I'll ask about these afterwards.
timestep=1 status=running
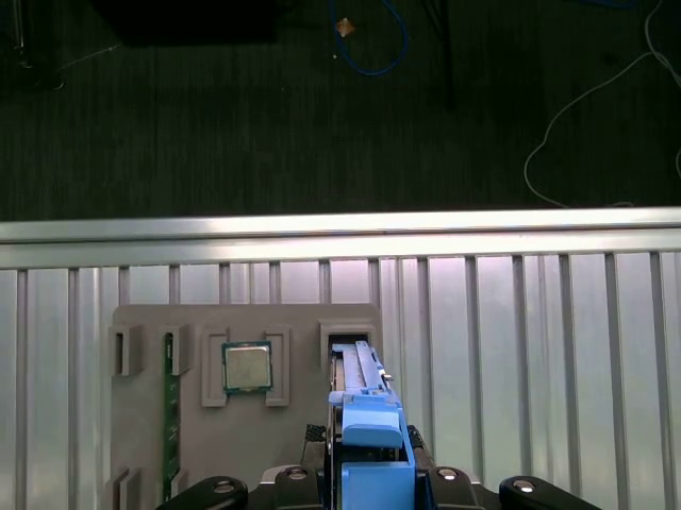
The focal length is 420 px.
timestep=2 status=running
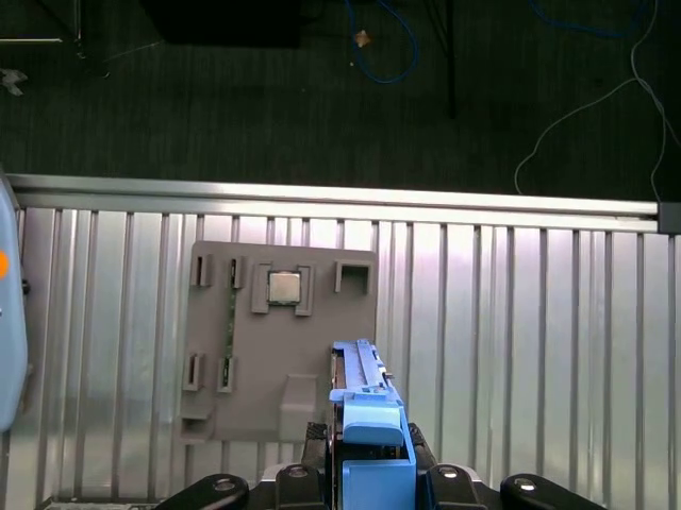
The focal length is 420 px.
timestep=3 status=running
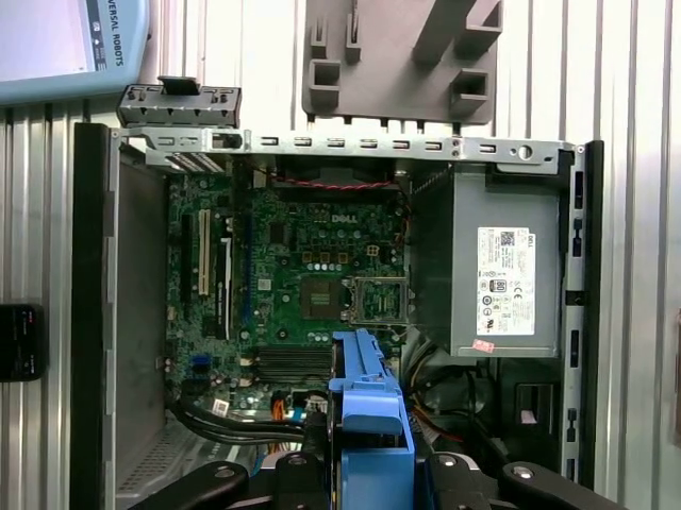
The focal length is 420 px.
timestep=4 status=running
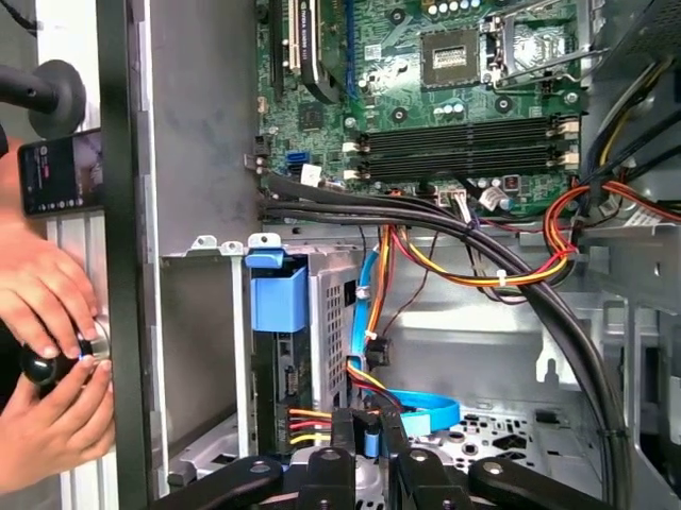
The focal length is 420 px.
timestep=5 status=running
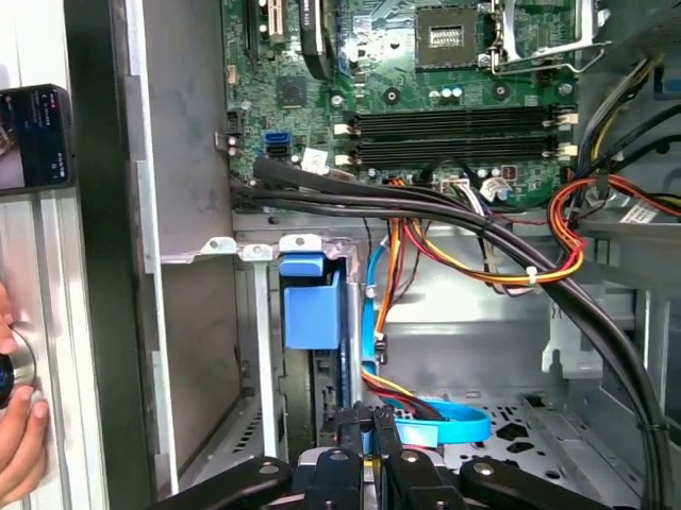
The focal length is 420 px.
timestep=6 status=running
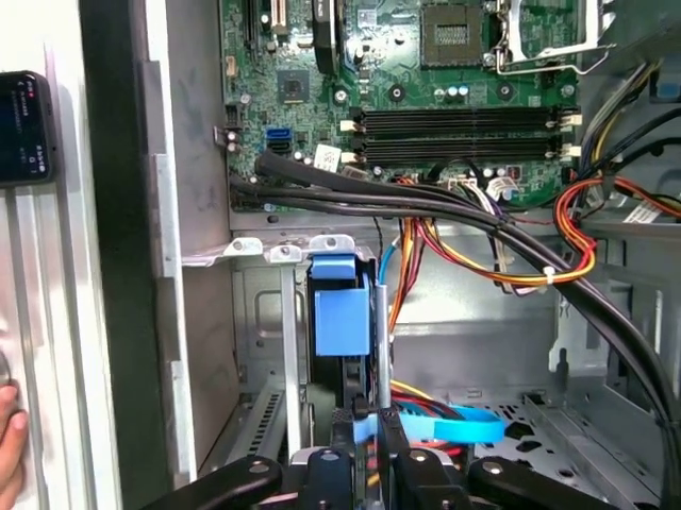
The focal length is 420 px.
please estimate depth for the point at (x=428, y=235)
24.3 cm
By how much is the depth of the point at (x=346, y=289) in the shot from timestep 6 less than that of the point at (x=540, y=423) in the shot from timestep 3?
14.2 cm
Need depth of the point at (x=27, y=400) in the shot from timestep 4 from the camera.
41.4 cm
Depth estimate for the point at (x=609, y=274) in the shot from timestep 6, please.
26.3 cm
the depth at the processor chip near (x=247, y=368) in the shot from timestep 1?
31.0 cm
